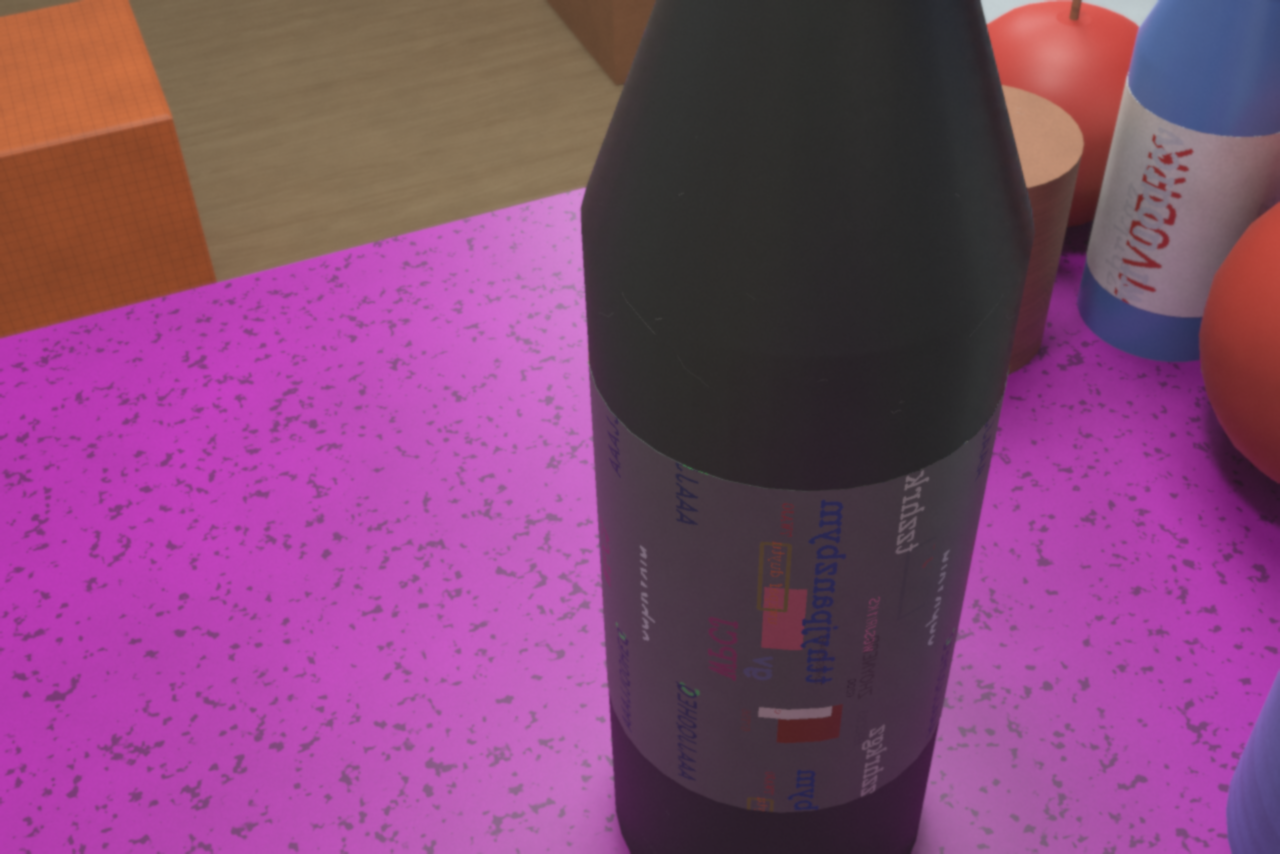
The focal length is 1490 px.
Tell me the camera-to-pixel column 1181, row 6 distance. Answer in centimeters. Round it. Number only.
33
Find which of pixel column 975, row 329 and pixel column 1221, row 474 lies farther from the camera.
pixel column 1221, row 474
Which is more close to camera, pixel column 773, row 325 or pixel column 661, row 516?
pixel column 773, row 325
